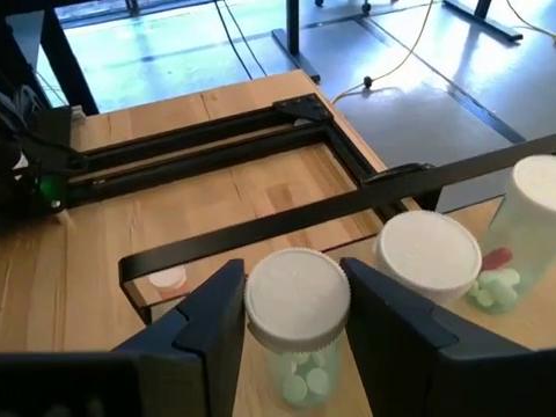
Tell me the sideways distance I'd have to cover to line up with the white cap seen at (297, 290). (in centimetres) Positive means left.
0.2
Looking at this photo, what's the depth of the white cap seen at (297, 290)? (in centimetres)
9.1
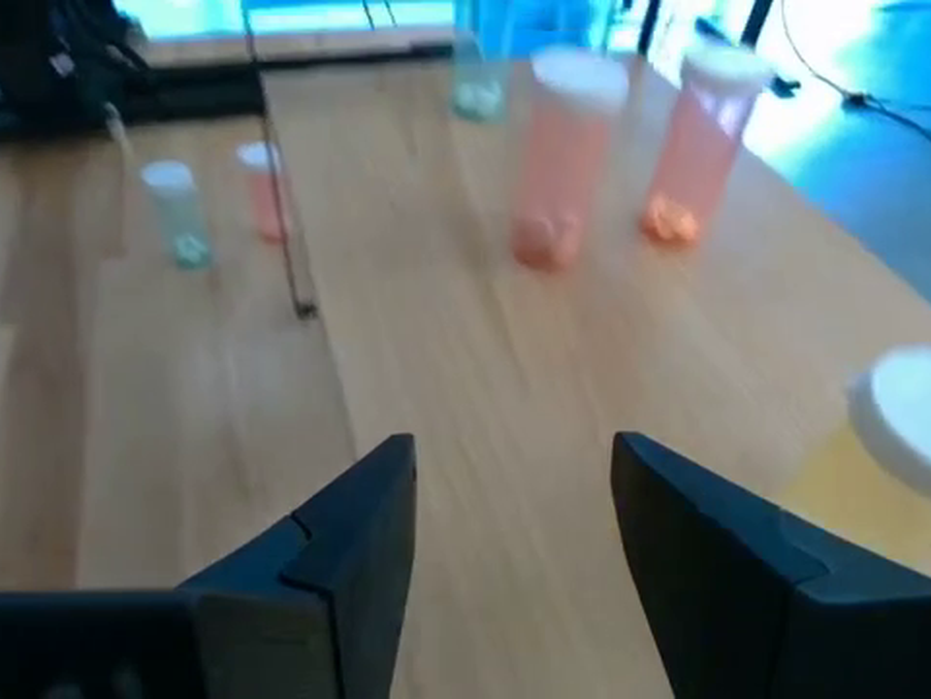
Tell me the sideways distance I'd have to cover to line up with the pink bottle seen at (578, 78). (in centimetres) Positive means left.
-2.0
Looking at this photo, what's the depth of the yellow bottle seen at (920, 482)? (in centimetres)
9.3
